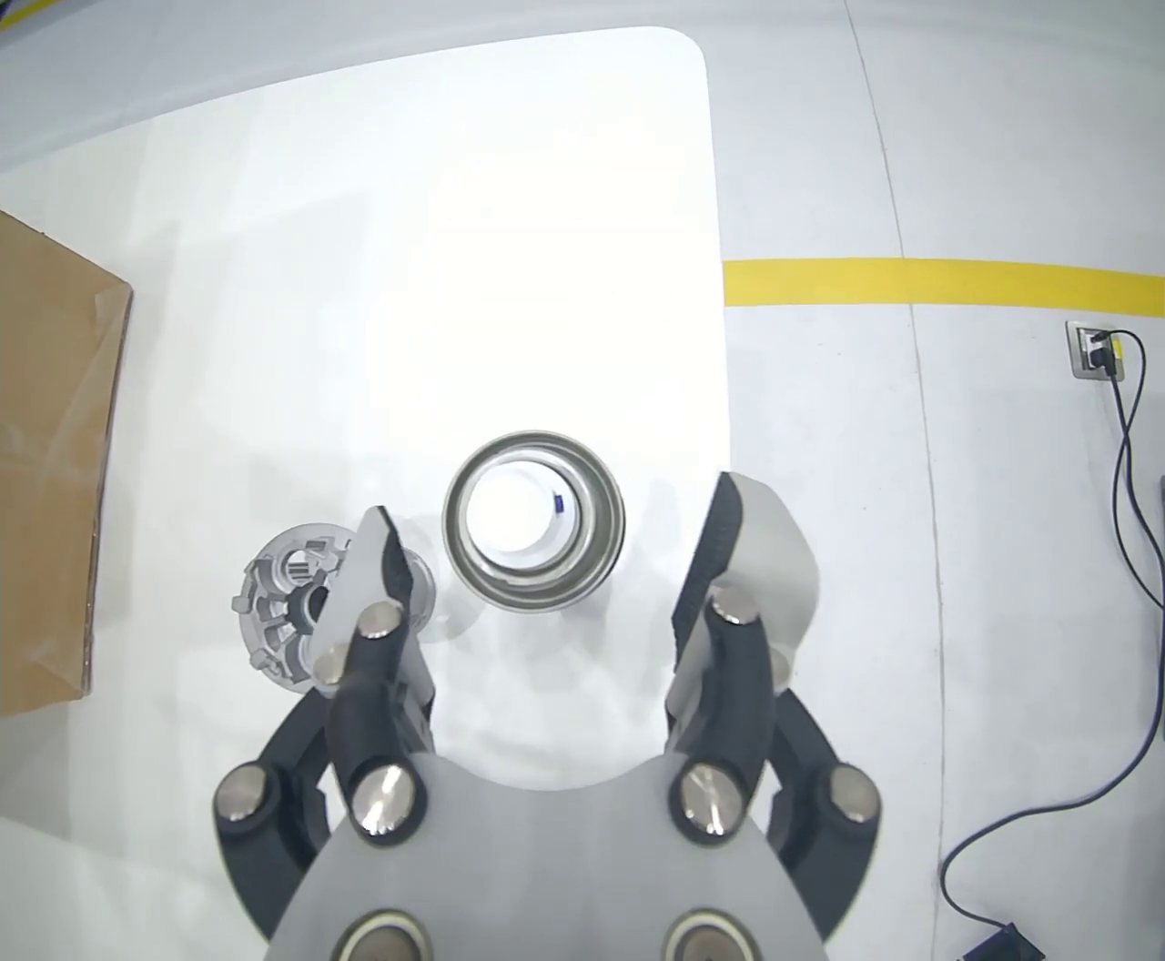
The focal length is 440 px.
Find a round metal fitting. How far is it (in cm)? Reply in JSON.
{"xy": [576, 551], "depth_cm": 9.7}
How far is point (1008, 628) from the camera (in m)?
0.740
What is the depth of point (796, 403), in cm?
82.3
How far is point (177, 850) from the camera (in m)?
0.201
